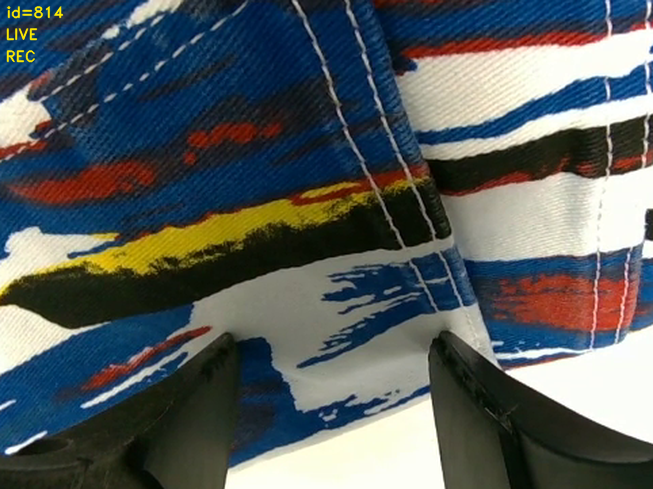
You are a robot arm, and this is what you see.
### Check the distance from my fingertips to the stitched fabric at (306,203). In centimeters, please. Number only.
5.1

